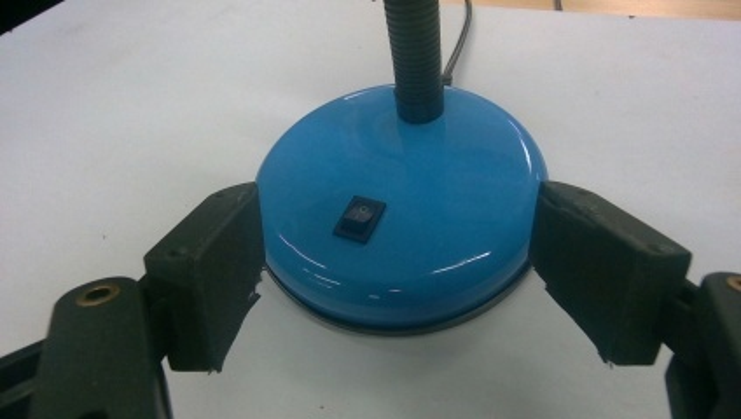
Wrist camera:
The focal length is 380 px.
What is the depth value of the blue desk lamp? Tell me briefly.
Close to 160mm.
